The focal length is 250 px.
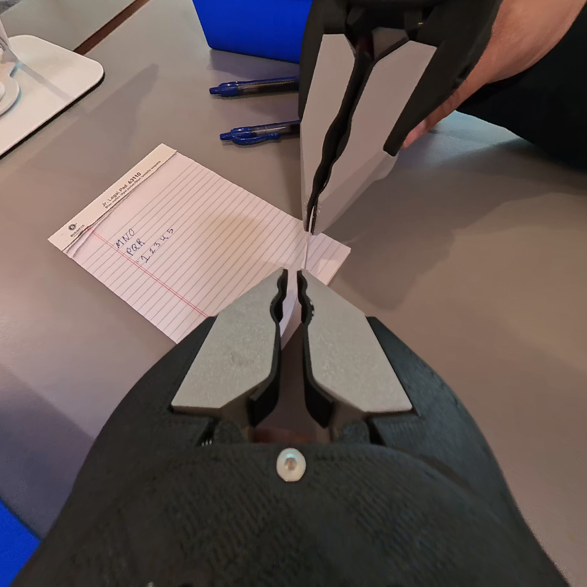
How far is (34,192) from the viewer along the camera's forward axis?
220 mm

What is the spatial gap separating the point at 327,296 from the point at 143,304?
14.2 centimetres

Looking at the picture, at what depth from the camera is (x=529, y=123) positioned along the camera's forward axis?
0.189m

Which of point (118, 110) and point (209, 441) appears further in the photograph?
point (118, 110)

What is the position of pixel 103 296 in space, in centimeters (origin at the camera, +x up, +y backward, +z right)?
(-0.2, -18.2, -14.0)

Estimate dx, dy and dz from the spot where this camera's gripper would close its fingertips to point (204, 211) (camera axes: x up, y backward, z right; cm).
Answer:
(5.4, -5.4, -7.4)

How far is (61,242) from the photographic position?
0.655 ft

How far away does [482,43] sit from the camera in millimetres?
100

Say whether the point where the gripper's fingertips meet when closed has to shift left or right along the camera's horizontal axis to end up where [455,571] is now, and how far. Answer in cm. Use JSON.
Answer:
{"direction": "right", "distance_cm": 2.5}

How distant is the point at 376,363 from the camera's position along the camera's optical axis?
0.252 feet

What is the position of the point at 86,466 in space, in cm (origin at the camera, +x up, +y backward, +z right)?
(-3.7, -5.3, -4.4)

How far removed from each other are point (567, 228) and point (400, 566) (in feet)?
0.864

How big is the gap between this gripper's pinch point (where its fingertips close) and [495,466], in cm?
12.0

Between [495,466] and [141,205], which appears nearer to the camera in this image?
[495,466]

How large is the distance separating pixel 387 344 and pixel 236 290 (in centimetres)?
12.3

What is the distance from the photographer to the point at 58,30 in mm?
315

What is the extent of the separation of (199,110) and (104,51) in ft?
0.568

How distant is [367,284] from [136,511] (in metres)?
0.164

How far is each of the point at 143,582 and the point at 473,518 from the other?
0.054 metres

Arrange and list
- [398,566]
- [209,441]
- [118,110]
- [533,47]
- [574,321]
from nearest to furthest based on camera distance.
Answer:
[398,566] → [209,441] → [533,47] → [574,321] → [118,110]

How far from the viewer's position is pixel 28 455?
5.78 inches

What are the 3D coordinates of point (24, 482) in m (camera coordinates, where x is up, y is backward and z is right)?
(-0.109, -0.142, -0.155)

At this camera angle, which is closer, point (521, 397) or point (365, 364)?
point (365, 364)

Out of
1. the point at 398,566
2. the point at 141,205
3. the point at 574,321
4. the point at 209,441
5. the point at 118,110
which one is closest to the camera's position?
the point at 398,566

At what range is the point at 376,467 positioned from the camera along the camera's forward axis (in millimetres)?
49

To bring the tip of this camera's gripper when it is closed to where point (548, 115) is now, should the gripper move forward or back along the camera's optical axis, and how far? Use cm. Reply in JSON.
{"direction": "forward", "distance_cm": 2.5}

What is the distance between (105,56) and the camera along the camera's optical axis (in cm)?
29.2
